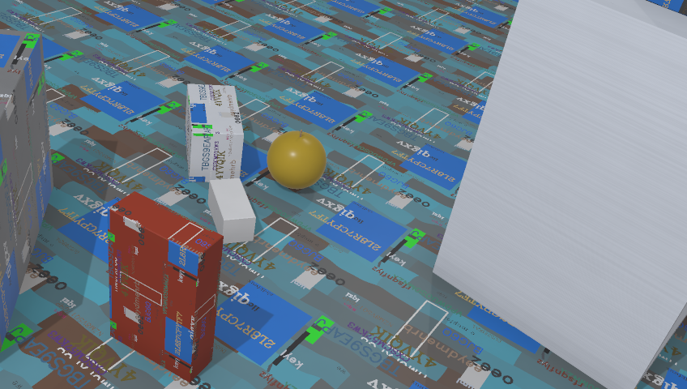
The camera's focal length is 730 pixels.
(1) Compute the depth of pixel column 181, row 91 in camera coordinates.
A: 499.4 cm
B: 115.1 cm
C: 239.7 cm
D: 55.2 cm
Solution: B
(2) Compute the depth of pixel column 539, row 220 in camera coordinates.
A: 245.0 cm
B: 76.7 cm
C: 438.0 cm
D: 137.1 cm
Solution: B
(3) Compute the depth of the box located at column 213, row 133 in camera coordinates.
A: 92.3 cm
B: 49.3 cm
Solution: A
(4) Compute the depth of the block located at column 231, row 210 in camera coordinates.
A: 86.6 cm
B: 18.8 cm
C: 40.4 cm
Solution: A
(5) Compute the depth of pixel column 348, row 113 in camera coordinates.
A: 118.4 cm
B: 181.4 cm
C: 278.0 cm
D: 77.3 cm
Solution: A
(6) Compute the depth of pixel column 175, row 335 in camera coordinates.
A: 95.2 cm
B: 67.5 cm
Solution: B
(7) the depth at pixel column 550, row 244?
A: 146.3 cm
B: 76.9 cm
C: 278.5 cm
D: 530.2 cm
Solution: B
